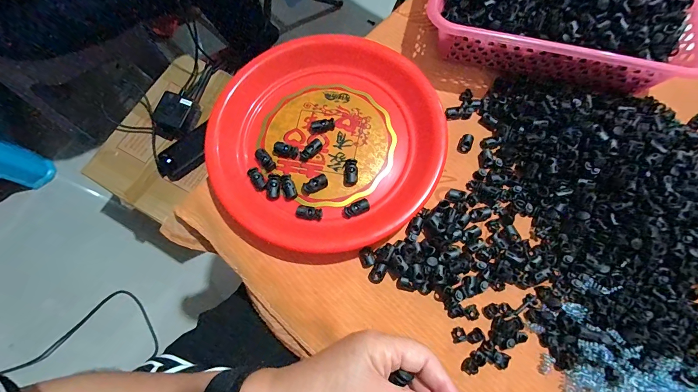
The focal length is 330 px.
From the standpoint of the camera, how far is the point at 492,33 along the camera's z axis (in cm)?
37.0

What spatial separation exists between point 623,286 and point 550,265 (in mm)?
68

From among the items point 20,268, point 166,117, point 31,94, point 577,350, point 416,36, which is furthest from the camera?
point 20,268

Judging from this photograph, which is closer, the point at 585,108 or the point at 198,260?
the point at 585,108

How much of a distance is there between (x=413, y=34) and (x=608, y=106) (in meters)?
0.253

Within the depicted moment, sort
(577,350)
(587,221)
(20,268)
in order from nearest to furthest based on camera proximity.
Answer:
(577,350) < (587,221) < (20,268)

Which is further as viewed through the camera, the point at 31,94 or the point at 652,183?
the point at 31,94

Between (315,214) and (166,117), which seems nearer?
(315,214)

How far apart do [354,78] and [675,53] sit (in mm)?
370

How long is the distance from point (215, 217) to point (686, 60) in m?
0.555

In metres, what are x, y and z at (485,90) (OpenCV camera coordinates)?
(0.177, -0.137, 0.426)

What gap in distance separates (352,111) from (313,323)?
0.795 feet

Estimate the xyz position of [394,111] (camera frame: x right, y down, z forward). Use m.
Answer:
(0.054, -0.100, 0.389)

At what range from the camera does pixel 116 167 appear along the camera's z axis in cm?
74.5

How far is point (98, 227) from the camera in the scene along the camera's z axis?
3.153 feet

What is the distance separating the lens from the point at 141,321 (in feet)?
2.797

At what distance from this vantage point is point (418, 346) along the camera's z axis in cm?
24.7

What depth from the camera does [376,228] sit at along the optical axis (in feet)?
1.121

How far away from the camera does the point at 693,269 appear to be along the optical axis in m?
0.330

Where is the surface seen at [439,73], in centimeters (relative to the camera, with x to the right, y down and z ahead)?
(11.9, -16.2, 43.4)

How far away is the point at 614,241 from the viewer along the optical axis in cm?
33.3

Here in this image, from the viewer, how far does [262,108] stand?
397mm

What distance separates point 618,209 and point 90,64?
114.5 centimetres
